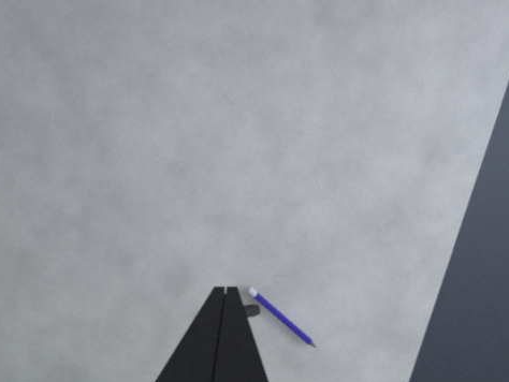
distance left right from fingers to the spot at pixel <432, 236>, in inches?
8.3 inches right to line up with the spot at pixel <432, 236>.
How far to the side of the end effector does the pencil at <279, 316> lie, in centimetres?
Roughly 4.7 centimetres right.
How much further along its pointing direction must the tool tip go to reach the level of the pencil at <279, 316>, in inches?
The pencil at <279, 316> is 6.4 inches ahead.
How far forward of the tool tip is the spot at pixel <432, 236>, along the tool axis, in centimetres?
18.7 centimetres in the pointing direction.
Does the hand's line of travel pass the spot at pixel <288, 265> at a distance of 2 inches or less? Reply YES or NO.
NO
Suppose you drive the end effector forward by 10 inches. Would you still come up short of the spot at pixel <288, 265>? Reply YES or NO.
NO
